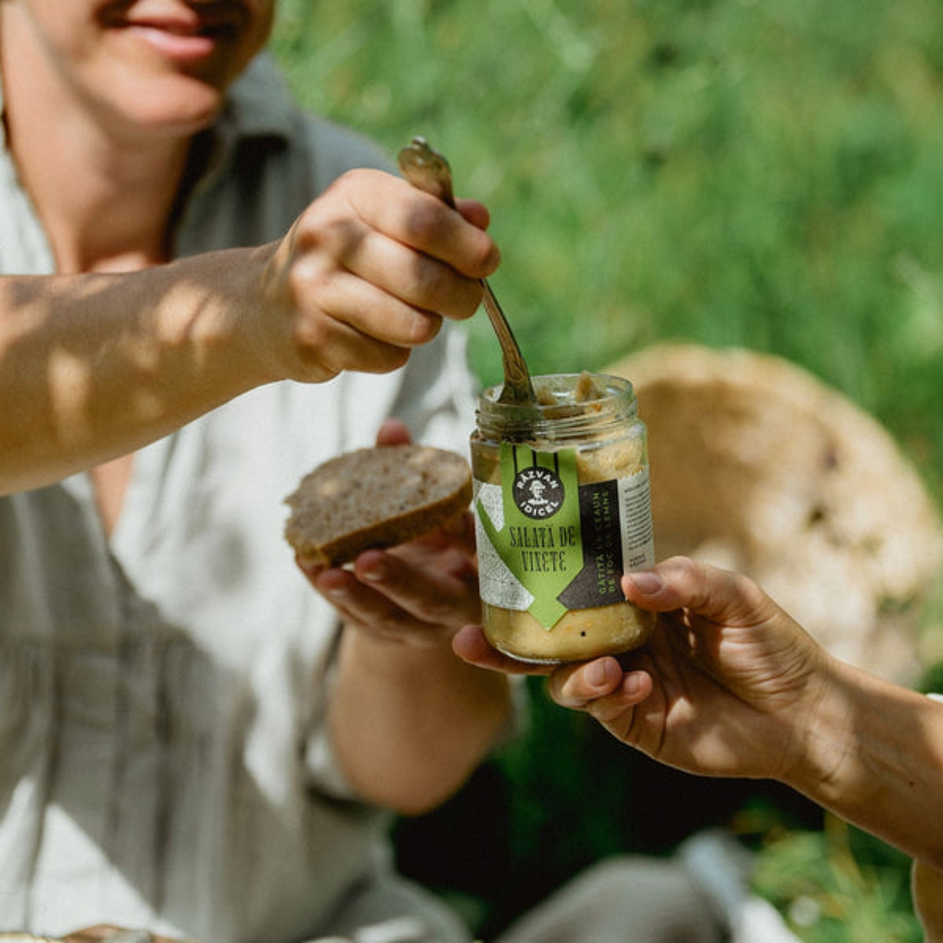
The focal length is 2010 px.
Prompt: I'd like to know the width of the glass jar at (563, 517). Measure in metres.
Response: 0.071 meters

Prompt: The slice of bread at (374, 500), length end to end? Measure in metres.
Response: 0.096 meters

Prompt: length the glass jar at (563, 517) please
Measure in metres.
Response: 0.115 meters

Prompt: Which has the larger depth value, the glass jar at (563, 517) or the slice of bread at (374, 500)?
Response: the slice of bread

